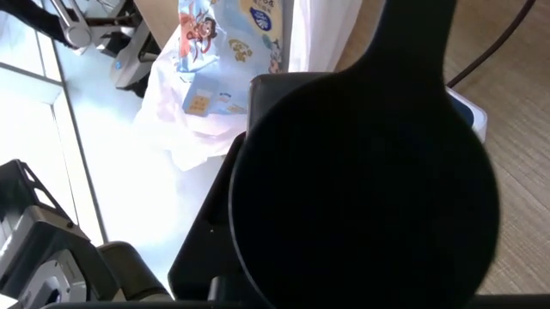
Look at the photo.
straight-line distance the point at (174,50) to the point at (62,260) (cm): 38.5
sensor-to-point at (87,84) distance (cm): 226.3
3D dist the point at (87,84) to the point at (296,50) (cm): 259.9
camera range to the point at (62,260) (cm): 44.1
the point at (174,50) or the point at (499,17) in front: point at (499,17)
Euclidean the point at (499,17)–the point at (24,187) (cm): 77.3
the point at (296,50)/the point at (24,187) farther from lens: point at (24,187)
